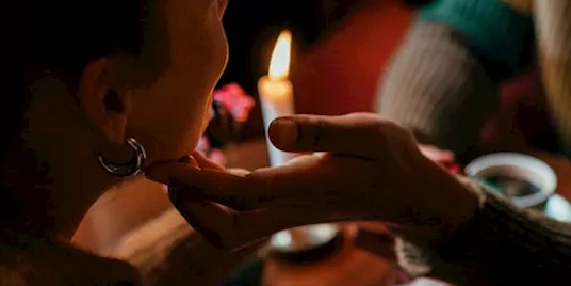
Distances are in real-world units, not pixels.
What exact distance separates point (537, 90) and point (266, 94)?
0.90 meters

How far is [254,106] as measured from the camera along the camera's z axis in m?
1.52

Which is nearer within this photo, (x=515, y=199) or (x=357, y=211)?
(x=357, y=211)

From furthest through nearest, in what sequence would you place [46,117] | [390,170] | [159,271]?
[159,271], [390,170], [46,117]

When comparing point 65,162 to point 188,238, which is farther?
point 188,238

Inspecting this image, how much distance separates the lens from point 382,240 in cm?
124

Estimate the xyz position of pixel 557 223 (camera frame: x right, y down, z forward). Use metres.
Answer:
(0.28, 0.08, 1.08)

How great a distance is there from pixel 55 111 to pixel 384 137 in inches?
11.2

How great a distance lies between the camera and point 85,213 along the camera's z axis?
90cm

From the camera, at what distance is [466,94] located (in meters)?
1.54

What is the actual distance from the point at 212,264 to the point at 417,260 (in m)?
0.23

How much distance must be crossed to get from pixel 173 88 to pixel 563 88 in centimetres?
94

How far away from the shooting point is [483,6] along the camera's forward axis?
63.1 inches

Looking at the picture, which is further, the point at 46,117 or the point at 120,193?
the point at 120,193

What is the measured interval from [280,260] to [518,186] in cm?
32

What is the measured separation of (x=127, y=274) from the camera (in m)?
0.79

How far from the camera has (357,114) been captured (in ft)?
3.00

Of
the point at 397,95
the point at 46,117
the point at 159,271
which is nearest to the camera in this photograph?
the point at 46,117

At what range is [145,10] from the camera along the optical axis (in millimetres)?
783

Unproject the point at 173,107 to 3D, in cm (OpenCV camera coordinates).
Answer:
(-9, -3, 85)

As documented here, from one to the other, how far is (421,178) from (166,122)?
9.4 inches

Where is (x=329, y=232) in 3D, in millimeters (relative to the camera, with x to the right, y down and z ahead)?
(51, 102, 1238)

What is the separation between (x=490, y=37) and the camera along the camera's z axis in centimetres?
159
